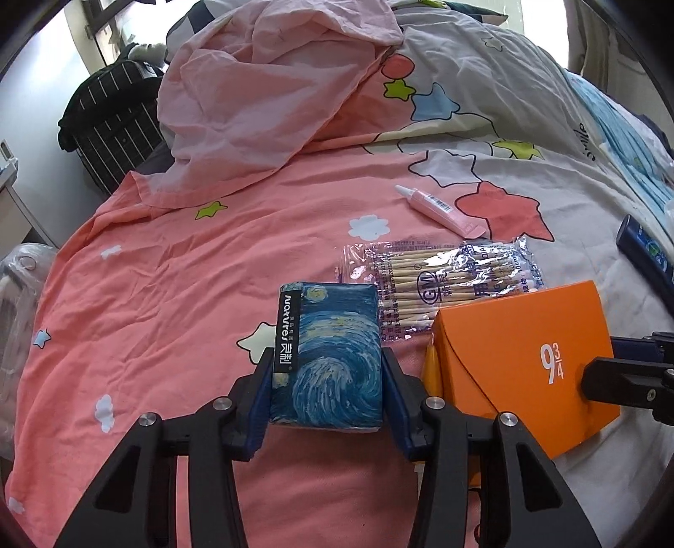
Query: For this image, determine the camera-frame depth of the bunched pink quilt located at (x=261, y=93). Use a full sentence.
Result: The image puts the bunched pink quilt located at (x=261, y=93) at a depth of 8.1 inches.
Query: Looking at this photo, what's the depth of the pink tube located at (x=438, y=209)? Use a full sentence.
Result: The scene depth at the pink tube located at (x=438, y=209) is 6.4 inches.
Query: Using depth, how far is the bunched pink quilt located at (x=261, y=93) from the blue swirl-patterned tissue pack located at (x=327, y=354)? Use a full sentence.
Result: From the bunched pink quilt located at (x=261, y=93) to the blue swirl-patterned tissue pack located at (x=327, y=354) it is 10.3 inches.
